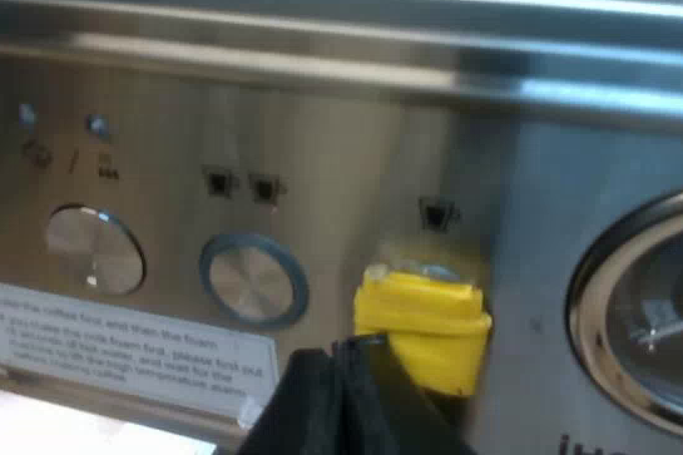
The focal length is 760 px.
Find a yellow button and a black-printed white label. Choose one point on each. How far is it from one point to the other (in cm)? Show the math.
Yellow button: at (421, 312), depth ≈ 12.5 cm
Black-printed white label: at (119, 346), depth ≈ 15.4 cm
Gap across the image ≈ 5.8 cm
Depth gap = 15.4 - 12.5 = 2.9 cm
Straight-line distance = √(gap across the image² + depth gap²) = √(5.8² + 2.9²) = 6.5 cm
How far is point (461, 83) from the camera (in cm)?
10.7
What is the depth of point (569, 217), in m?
0.11
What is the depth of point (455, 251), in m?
0.12
